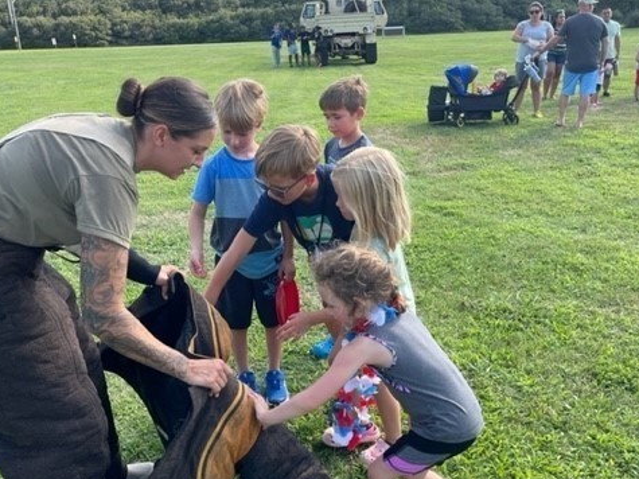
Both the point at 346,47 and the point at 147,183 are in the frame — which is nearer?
the point at 147,183

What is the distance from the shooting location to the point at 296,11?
66441 mm

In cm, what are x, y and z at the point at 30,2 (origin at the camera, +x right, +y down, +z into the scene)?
(-2623, -2153, 6661)

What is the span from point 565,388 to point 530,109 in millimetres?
8994

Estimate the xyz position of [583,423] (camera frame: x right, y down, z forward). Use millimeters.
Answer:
(1172, 816, 3160)

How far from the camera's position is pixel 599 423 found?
3.15 metres

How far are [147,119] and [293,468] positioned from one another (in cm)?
123

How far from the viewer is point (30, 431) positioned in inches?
89.0

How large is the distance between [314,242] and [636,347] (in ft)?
6.40

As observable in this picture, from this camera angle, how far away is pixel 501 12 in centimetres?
6666

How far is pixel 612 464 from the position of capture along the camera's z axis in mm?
2882

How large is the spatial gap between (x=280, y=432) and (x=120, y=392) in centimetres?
145

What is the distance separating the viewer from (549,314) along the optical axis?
4.21 m

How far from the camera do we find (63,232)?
217 centimetres

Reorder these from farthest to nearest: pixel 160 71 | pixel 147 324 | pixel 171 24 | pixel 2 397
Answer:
1. pixel 171 24
2. pixel 160 71
3. pixel 147 324
4. pixel 2 397

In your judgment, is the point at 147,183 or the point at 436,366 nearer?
the point at 436,366

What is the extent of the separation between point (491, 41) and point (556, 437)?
36.4 metres

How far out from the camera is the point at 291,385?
3.63 meters

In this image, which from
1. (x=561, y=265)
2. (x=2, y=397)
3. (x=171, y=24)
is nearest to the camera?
(x=2, y=397)

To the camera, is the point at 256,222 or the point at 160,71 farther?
the point at 160,71

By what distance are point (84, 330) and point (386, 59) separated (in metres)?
24.2

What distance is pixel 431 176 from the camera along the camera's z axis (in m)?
7.59

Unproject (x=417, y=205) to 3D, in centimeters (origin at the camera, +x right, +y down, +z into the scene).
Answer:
(90, -31, 656)
